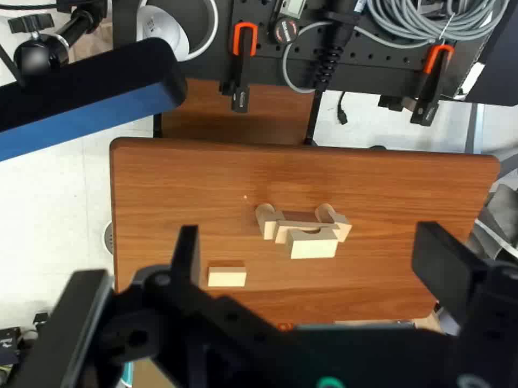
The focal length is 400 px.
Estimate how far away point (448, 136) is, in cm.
154.0
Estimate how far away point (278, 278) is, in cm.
71.7
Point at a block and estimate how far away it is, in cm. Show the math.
Position in the image: (309, 246)
Endpoints: (286, 244), (338, 242)
Apparent span = √((338 − 286)² + (244 − 242)²) = 52 px
True span ≈ 7.3 cm
Distance = focal length × true span / apparent span = 400 × 7.3 / 52 = 56.2 cm
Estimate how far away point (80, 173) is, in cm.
137.3
